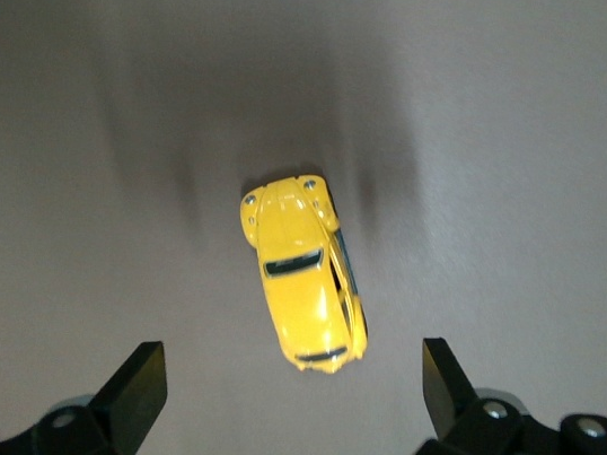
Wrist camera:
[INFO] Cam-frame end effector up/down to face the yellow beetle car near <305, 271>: up
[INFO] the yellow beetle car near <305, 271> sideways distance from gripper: right 0.003 m
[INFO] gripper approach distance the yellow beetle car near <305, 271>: 0.032 m
